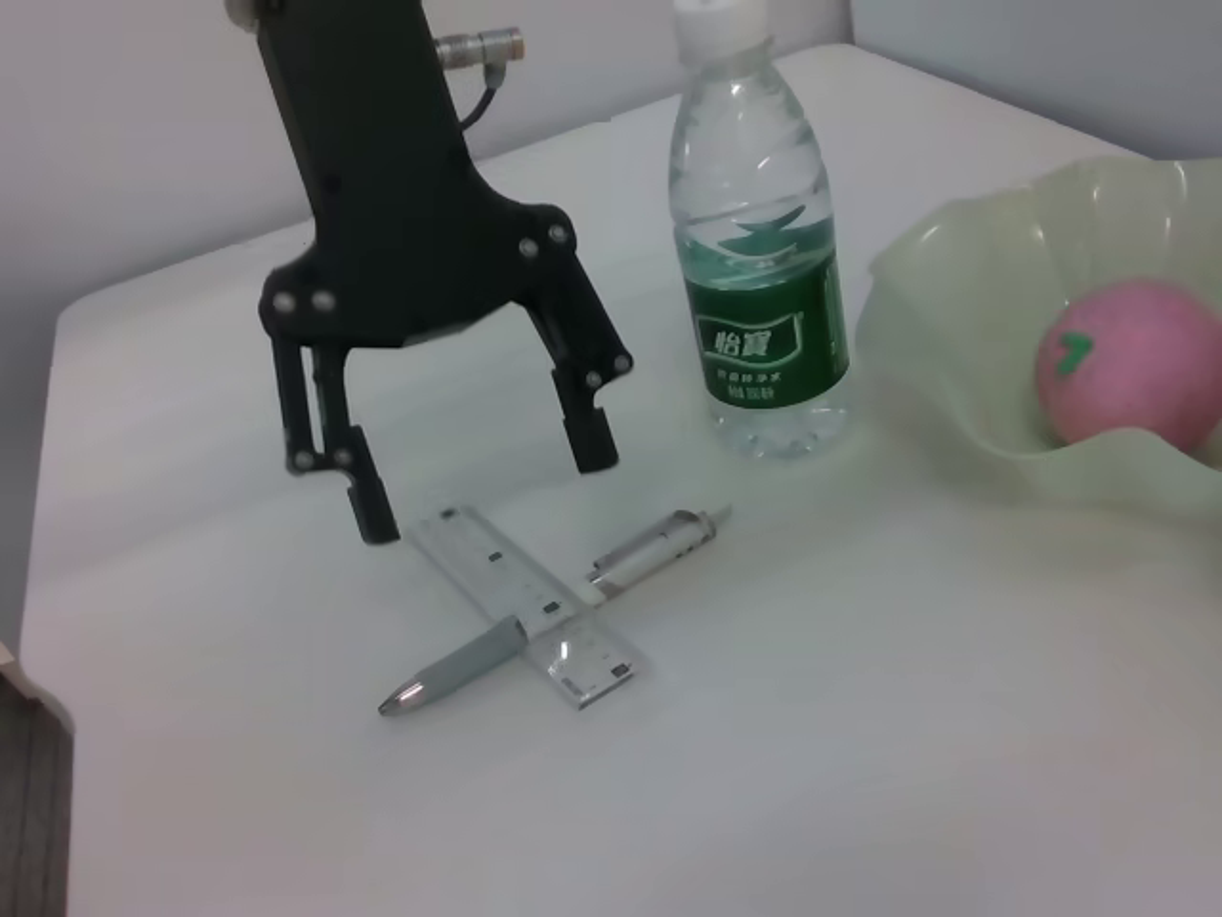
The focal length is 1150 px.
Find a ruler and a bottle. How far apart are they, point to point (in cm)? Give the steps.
Ruler: at (501, 570), depth ≈ 44.8 cm
Bottle: at (758, 289), depth ≈ 42.1 cm
Gap in the image plane ≈ 14.3 cm
Depth gap = 44.8 - 42.1 = 2.7 cm
Distance = √(gap in the image plane² + depth gap²) = √(14.3² + 2.7²) = 14.6 cm
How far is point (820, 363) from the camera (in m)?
0.443
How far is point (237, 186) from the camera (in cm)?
78.6
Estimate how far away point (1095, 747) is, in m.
0.330
